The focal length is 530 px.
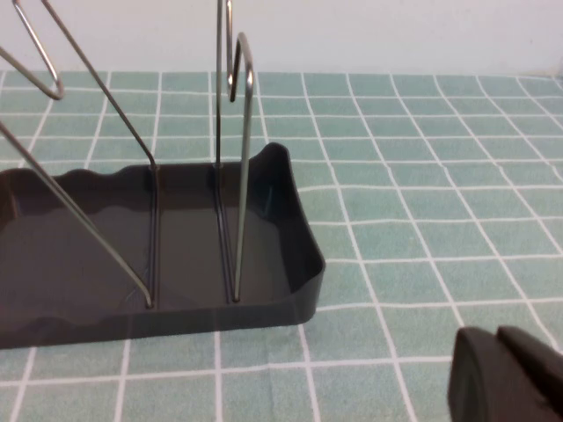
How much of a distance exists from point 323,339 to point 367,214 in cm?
13.6

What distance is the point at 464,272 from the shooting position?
39.1 cm

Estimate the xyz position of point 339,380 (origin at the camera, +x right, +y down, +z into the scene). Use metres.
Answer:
(0.035, 0.091, 0.309)

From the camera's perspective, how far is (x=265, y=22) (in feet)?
1.832

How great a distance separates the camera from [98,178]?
15.83 inches

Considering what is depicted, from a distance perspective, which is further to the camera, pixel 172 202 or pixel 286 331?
pixel 172 202

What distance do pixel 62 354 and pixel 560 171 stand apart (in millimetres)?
459

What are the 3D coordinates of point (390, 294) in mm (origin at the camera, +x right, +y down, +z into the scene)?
(75, 49, 365)

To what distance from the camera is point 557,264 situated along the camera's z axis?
16.16 inches

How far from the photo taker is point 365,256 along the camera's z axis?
39.2 cm

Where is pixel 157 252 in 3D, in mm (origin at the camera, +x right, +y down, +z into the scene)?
(-84, 21, 371)

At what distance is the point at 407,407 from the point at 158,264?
18.2 centimetres

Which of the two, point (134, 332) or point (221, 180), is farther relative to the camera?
point (221, 180)

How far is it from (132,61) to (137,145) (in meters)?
0.141

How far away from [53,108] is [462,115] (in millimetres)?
411

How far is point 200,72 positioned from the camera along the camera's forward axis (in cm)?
58.4

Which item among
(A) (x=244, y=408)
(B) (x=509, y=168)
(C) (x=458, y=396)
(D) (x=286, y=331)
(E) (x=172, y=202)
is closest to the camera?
(C) (x=458, y=396)

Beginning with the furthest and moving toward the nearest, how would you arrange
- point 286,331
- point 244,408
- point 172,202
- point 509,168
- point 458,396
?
point 509,168 > point 172,202 > point 286,331 > point 244,408 > point 458,396

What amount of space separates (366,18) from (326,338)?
38.6cm

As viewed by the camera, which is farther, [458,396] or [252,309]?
[252,309]

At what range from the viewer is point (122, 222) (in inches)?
15.32

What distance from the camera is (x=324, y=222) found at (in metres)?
0.415

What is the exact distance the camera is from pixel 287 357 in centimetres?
31.7
